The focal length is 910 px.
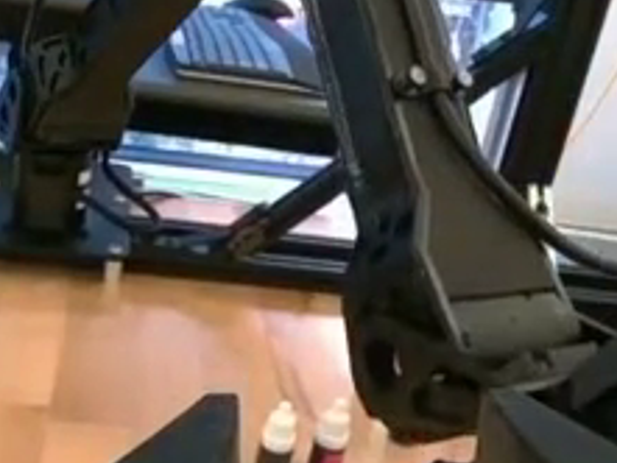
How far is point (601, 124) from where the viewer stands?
3.452 metres

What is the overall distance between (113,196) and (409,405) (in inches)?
19.76

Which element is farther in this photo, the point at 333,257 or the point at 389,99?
the point at 333,257

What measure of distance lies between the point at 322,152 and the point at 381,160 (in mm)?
744

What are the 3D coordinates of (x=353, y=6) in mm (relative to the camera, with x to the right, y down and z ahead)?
(16, -85, 348)

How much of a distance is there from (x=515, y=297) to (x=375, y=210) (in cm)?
5.9

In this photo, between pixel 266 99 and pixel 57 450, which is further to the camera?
pixel 266 99

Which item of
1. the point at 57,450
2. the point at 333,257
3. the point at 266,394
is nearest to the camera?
the point at 57,450

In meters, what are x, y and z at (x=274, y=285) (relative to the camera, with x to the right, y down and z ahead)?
(-0.028, 0.045, 0.735)

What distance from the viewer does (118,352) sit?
0.593m

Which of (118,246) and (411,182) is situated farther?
(118,246)

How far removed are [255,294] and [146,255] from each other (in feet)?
0.301

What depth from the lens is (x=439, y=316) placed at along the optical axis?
30.4 centimetres

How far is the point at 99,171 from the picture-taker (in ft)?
2.554

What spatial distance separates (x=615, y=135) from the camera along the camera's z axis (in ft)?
11.386

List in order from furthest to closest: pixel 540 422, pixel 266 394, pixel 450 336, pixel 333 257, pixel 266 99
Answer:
1. pixel 266 99
2. pixel 333 257
3. pixel 266 394
4. pixel 450 336
5. pixel 540 422

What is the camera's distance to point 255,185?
0.931m

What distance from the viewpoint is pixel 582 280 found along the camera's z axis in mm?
805

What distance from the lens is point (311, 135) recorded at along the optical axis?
1.051 meters

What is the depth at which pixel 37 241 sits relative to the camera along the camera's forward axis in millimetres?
675

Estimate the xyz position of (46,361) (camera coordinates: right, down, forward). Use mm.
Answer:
(-168, 83, 563)

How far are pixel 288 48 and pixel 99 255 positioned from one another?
1.956 ft

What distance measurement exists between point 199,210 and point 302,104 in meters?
0.300
